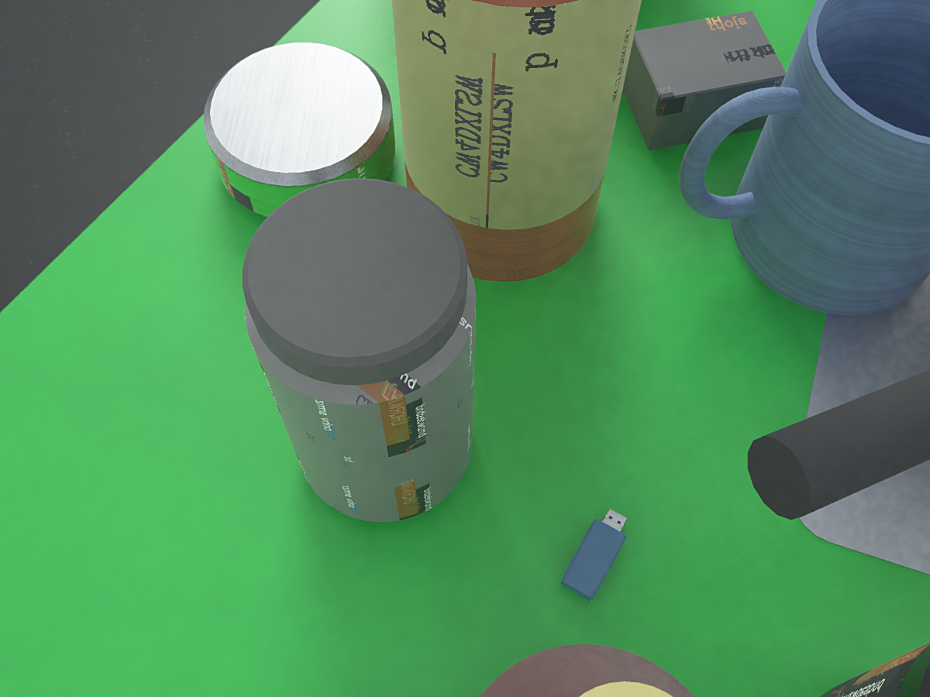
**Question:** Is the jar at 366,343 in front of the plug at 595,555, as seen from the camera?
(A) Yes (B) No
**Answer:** A

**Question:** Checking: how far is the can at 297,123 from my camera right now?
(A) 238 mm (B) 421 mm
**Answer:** B

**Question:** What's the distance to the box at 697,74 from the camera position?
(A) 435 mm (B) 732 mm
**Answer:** A

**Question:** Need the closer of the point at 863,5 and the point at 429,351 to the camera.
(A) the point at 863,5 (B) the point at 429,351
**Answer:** B

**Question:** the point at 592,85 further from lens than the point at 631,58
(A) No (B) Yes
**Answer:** A

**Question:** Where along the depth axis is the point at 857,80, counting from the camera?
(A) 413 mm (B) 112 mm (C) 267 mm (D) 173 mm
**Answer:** A

